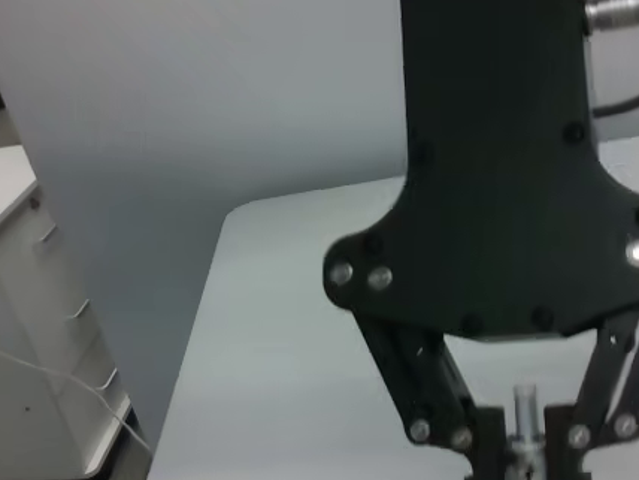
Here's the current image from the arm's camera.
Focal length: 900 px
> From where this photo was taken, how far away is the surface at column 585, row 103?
20.5 centimetres
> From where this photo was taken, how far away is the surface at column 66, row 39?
74.9 centimetres
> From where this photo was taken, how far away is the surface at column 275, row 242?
72.6 centimetres
